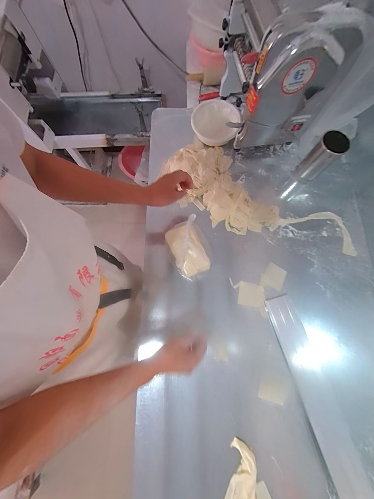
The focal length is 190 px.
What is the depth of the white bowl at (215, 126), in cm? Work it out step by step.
Opposite edges: (190, 120), (240, 120)
Real span ≈ 19.7 cm
Apparent span = 240 − 190 = 50 px
Distance from the camera = focal length × real span / apparent span = 190 × 19.7 / 50 = 74.9 cm
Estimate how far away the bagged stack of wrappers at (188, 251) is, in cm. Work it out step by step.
Opposite edges: (178, 223), (200, 277)
Real span ≈ 19.2 cm
Apparent span = √((200 − 178)² + (277 − 223)²) = 58 px
Distance from the camera = focal length × real span / apparent span = 190 × 19.2 / 58 = 62.9 cm
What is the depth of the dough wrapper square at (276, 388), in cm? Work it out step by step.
Opposite edges: (258, 390), (290, 390)
Real span ≈ 9.4 cm
Apparent span = 290 − 258 = 32 px
Distance from the camera = focal length × real span / apparent span = 190 × 9.4 / 32 = 55.8 cm
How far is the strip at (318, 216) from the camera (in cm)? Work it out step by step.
Opposite edges: (279, 220), (357, 254)
Real span ≈ 31.3 cm
Apparent span = √((357 − 279)² + (254 − 220)²) = 85 px
Distance from the camera = focal length × real span / apparent span = 190 × 31.3 / 85 = 70.0 cm
